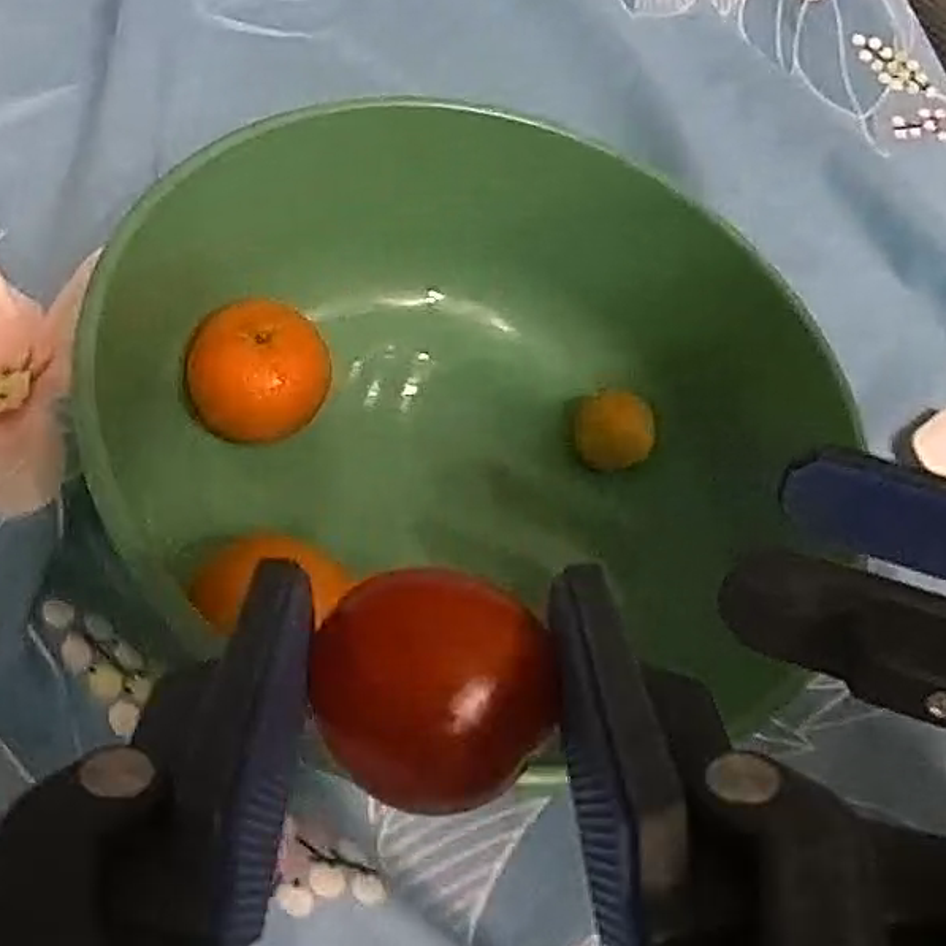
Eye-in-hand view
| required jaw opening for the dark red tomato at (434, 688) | 0.029 m |
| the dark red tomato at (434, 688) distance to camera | 0.106 m |
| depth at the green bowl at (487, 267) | 0.328 m |
